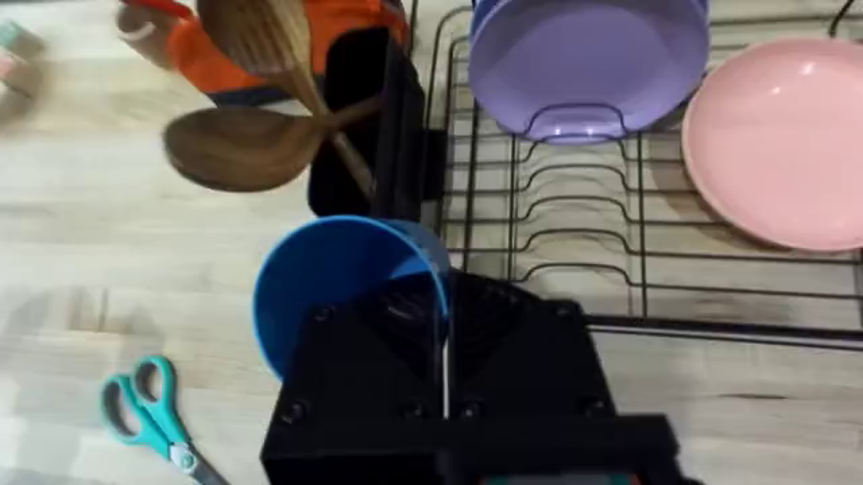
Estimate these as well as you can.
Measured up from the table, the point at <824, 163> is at 1.0 in.
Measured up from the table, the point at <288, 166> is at 7.3 in.
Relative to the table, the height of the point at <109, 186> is 0.0 in.
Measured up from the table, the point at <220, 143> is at 8.2 in.
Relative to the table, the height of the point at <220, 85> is 1.4 in.
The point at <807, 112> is 1.1 in above the table.
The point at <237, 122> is 7.6 in above the table.
